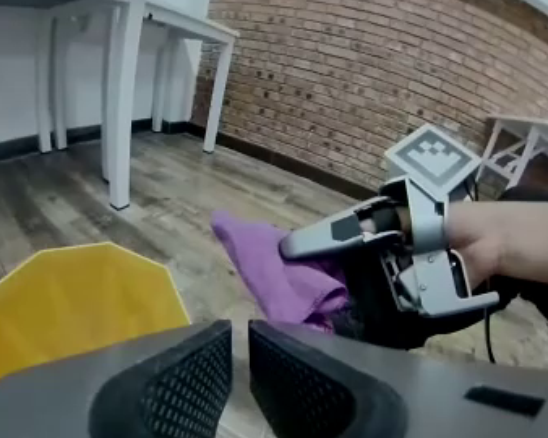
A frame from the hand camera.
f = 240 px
(1) If I drew a straight line from point column 281, row 26 to point column 231, row 49, how long would it be, in m? No need to be exact.
Solution: 0.4
(2) If I drew a straight line from point column 300, row 153 to point column 289, row 20, how long would it be, in m? No need to be exact.
Solution: 0.8
(3) If I drew a straight line from point column 279, row 33 to point column 132, row 237, how long would it be, in m? No need to be exact.
Solution: 1.4
(4) Point column 279, row 33 is how far from the camera, in m? No need to be exact.
Solution: 1.3
